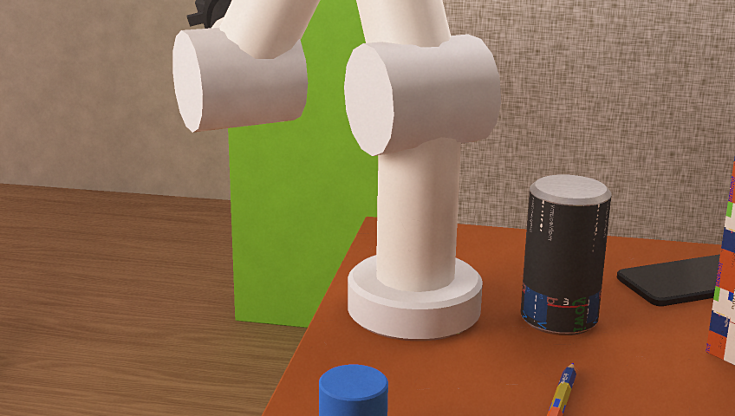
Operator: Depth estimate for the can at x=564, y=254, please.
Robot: From the lens, the can at x=564, y=254 is about 819 millimeters away.
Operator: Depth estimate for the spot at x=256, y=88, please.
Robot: From the lens, the spot at x=256, y=88 is about 868 millimeters away.
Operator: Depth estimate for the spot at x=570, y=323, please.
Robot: From the lens, the spot at x=570, y=323 is about 841 millimeters away.
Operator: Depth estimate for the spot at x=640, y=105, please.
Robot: From the lens, the spot at x=640, y=105 is about 1142 millimeters away.
